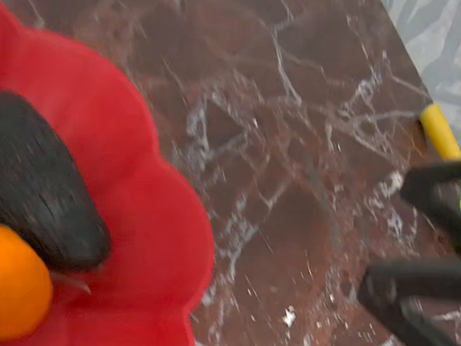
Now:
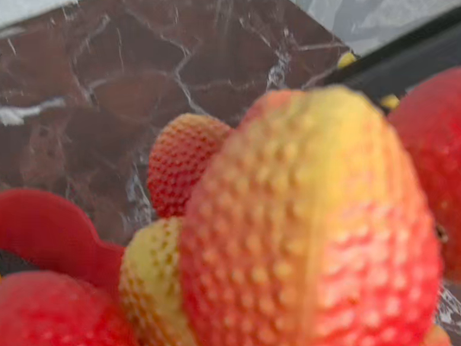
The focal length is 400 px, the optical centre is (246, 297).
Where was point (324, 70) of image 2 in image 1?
[407, 111]
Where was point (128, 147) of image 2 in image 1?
[203, 76]
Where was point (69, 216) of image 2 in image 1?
[130, 108]
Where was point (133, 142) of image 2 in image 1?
[210, 74]
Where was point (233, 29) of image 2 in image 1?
[339, 23]
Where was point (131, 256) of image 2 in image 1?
moved
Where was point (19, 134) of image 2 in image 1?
out of view
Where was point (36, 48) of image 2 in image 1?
out of view
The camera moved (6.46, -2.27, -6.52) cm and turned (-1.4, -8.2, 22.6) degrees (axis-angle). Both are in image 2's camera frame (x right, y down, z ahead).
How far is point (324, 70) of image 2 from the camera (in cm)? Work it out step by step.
Same point in image 1: (407, 111)
Lens distortion: small, but non-square pixels can throw off triangulation
Depth by eye ≈ 53.9 cm
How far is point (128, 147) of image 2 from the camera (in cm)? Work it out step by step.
Same point in image 1: (203, 76)
Lens distortion: small, but non-square pixels can throw off triangulation
Depth by eye ≈ 40.4 cm
